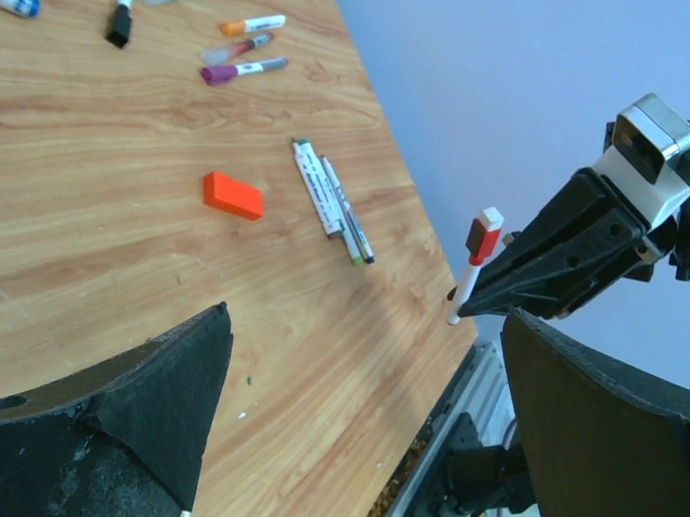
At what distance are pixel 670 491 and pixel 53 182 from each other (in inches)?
12.29

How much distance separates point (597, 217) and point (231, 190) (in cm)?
26.9

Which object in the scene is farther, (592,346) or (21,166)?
(592,346)

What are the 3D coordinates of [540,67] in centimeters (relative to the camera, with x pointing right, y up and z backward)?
(28.1, 27.4, -65.2)

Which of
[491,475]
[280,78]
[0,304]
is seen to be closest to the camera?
[0,304]

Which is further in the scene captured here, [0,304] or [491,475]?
[491,475]

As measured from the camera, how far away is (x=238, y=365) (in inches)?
13.29

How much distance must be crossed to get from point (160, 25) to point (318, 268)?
0.807ft

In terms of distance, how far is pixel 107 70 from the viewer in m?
0.33

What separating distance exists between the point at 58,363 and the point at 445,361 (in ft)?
1.53

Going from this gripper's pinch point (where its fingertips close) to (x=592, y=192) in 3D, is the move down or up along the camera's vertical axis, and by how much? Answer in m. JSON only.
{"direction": "up", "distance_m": 0.062}

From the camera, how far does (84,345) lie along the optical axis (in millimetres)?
260

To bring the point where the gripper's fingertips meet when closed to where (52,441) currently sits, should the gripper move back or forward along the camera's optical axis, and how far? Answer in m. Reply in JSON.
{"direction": "back", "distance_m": 0.083}

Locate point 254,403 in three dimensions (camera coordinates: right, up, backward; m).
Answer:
(-0.064, -0.104, -0.338)

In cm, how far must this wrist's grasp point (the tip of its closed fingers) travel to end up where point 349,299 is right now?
33.2

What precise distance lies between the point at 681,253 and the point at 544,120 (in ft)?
1.27

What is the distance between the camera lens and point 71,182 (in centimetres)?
28.5

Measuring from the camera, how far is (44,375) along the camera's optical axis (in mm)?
240

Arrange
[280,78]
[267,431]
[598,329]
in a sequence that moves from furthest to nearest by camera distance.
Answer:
[598,329] > [280,78] > [267,431]

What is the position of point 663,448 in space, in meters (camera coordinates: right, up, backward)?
(0.047, -0.028, -0.066)

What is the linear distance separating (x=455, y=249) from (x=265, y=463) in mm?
524

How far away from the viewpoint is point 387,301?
0.54m

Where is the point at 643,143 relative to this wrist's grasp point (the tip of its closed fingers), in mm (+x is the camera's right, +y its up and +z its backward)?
(169, 87, -116)

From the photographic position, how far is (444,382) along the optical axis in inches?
23.06

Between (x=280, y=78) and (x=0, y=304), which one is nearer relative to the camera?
(x=0, y=304)

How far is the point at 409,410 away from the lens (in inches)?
19.58

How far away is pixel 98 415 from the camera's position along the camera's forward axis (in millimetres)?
77
